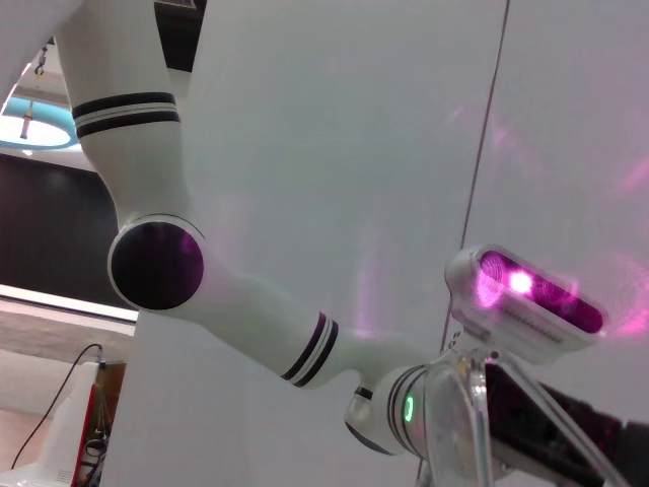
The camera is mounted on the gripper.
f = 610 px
- distance camera to the spot at pixel (x=113, y=395): 213.3 cm
- farther-by the spot at pixel (x=78, y=218) vs the spot at pixel (x=402, y=304): 438.3 cm
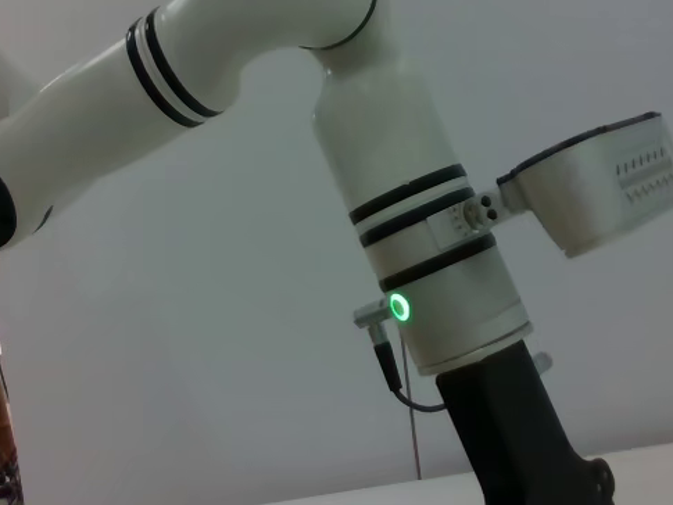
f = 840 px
- distance camera to the spot at pixel (x=593, y=407): 86.2 cm
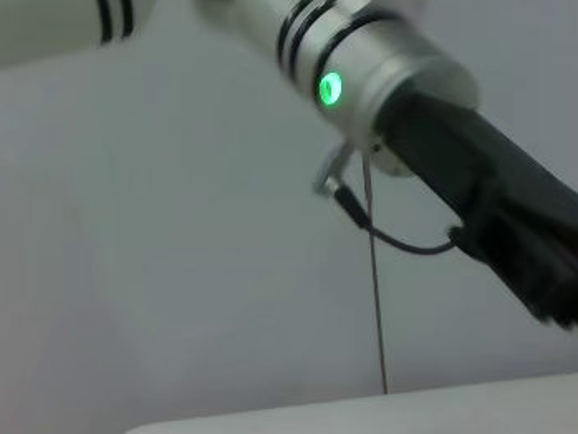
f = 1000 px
- distance camera to the spot at pixel (x=50, y=409): 86.8 cm
